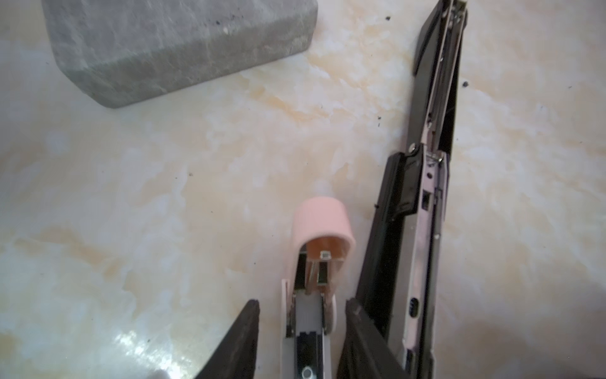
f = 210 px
1. Counting everything to the gripper's right as seen by the camera, is the grey speckled block at [177, 43] one of the things counted?
A. yes
B. no
B
2. Sweeping the black stapler at [432, 164] away from the grey speckled block at [177, 43] means moving it which way in the image, left or right?
A. right
B. left
A
3. Starting from the centre of the picture, which direction leads away from the black stapler at [432, 164], right or left?
A. right
B. left
B
